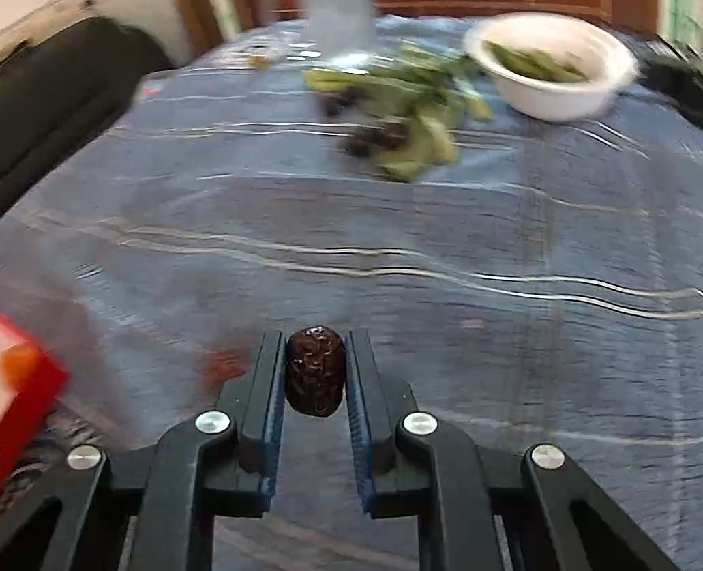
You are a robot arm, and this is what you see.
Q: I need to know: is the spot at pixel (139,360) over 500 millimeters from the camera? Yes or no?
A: No.
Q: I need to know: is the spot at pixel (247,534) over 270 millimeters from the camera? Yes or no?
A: No.
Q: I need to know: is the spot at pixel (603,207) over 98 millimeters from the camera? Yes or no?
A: Yes.
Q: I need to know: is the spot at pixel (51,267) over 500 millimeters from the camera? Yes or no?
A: No.
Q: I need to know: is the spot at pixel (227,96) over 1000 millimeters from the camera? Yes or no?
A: No.
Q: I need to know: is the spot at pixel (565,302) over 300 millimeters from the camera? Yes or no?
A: No.
